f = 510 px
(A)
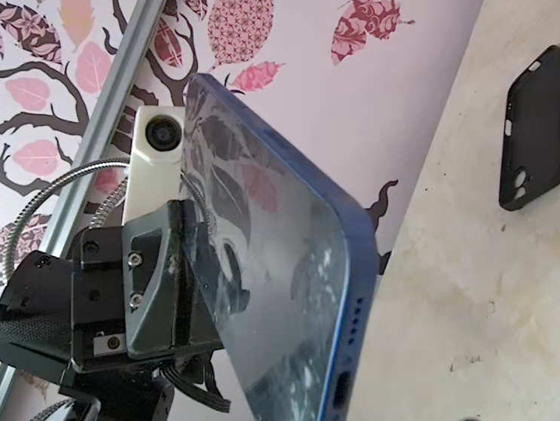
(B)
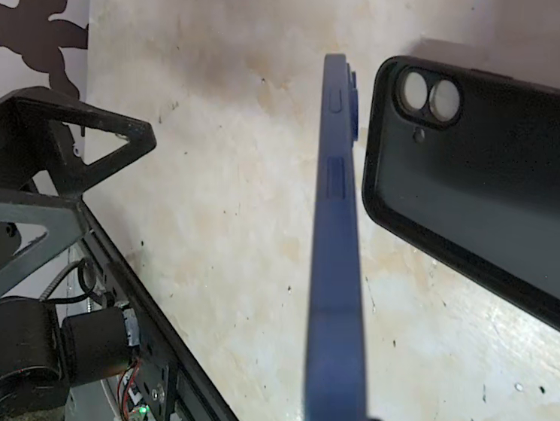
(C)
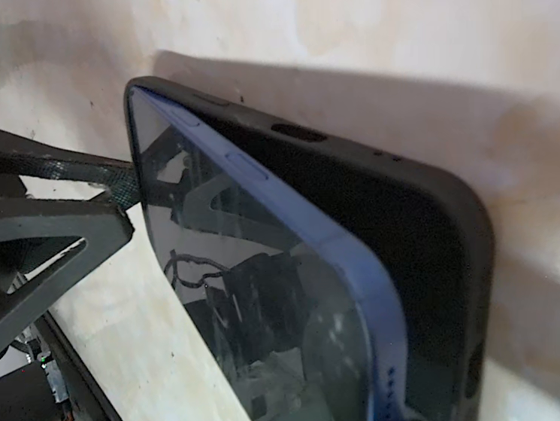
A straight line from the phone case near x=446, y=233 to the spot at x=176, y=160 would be 3.4 inches long.
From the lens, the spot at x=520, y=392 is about 4.0 inches away.
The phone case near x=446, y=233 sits 3.6 inches from the camera.
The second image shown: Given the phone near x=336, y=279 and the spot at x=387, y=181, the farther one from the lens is the spot at x=387, y=181.
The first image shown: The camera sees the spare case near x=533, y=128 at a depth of 17.3 inches.
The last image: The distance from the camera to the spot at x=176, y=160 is 5.9 inches.
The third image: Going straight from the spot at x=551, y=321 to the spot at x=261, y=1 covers 3.9 inches.
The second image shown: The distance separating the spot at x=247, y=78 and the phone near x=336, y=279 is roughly 11.1 inches.
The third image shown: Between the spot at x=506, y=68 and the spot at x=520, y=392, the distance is 2.4 inches.
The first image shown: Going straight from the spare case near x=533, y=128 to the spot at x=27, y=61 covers 25.7 inches.
